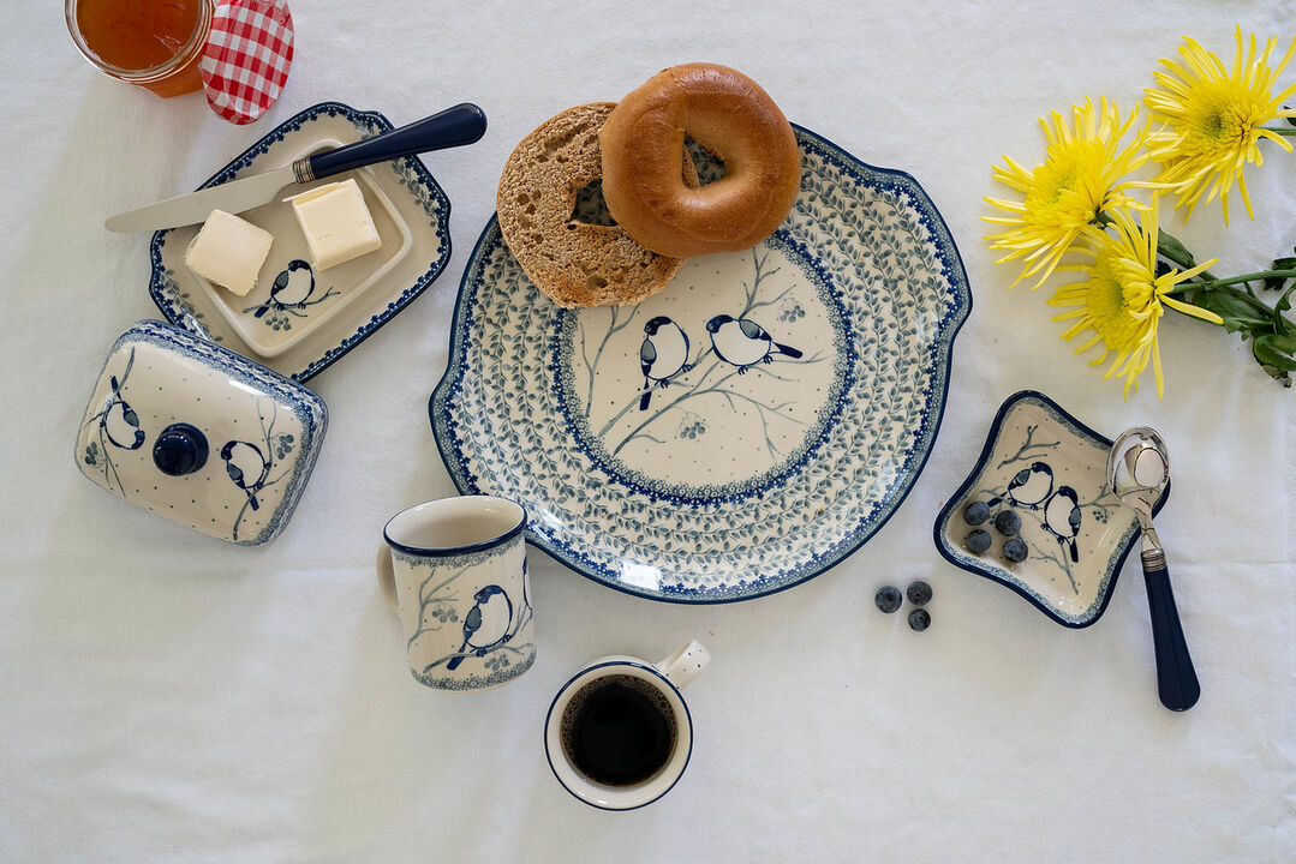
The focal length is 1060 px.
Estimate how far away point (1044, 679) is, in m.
0.63
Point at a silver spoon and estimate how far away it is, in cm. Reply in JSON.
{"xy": [1141, 493], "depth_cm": 60.5}
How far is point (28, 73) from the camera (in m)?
0.62
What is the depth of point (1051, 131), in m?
0.64
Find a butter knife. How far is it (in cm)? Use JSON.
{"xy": [306, 169], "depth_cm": 59.2}
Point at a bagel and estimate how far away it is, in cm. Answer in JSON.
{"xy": [555, 227], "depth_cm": 59.1}
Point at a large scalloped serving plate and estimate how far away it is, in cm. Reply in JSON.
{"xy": [717, 395], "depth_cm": 61.9}
